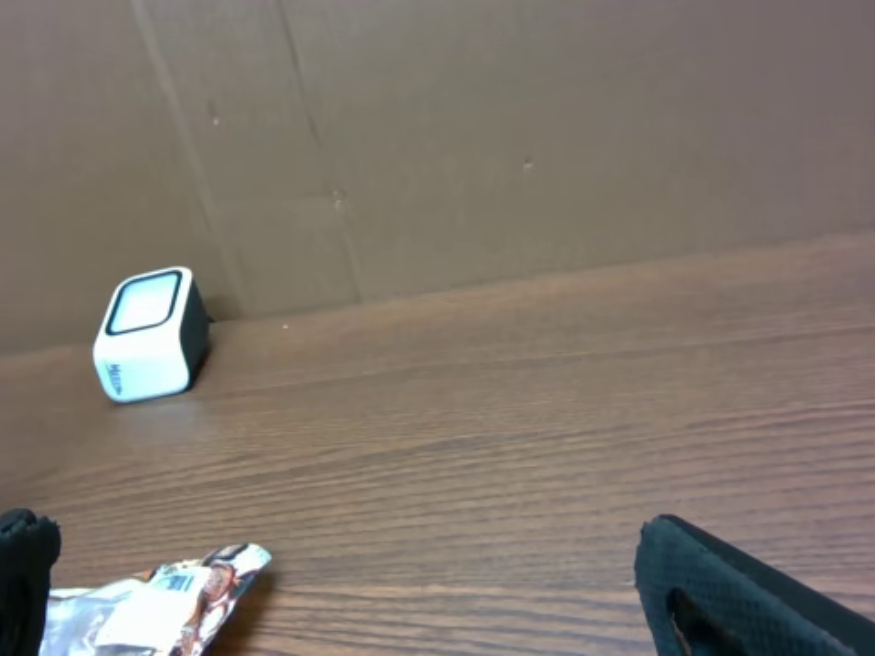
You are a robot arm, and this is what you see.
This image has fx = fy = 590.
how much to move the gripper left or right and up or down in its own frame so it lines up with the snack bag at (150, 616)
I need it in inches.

It's 4.0 in left and 7.0 in down.

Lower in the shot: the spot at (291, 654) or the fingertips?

The spot at (291, 654) is lower in the shot.

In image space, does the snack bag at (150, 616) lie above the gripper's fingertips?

No.

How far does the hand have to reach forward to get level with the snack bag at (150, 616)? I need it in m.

0.129 m ahead.

